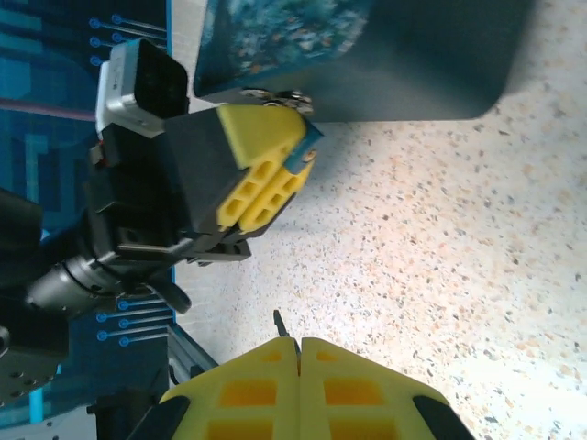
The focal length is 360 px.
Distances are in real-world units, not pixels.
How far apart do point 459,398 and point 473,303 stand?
48 mm

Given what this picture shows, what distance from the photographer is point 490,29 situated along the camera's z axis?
12.3 cm

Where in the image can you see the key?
(277, 323)

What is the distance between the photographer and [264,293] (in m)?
0.35

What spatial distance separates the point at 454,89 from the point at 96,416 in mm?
464

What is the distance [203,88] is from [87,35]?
663mm

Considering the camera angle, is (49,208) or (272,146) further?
(49,208)

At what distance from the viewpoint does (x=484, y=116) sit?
0.16 metres

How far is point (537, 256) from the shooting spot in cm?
14.1

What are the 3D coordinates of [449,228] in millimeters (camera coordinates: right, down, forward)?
(76, 2, 175)

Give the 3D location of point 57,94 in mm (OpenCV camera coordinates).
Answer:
(-444, -241, 664)

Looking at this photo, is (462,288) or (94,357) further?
(94,357)

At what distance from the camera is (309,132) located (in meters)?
0.17

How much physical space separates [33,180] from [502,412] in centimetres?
76.5

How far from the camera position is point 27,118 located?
2.102 feet

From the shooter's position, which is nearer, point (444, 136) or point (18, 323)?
point (444, 136)

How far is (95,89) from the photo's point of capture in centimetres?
69.6

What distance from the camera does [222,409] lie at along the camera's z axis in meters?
0.06
